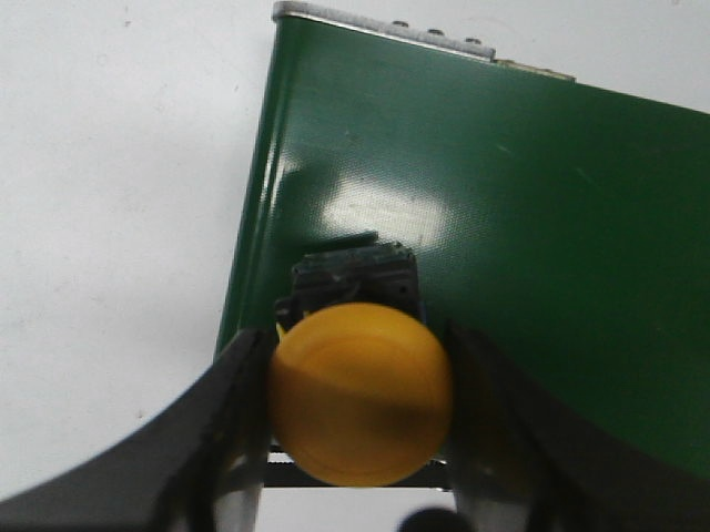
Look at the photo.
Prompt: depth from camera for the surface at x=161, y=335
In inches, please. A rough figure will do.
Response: 10 in.

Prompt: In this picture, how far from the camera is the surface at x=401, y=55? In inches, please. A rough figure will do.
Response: 8 in.

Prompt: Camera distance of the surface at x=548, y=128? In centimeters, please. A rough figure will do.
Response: 20 cm.

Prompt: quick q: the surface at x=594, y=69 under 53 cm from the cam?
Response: Yes.

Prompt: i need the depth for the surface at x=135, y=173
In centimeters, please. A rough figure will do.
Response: 26 cm.

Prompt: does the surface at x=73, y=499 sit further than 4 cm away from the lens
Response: Yes.

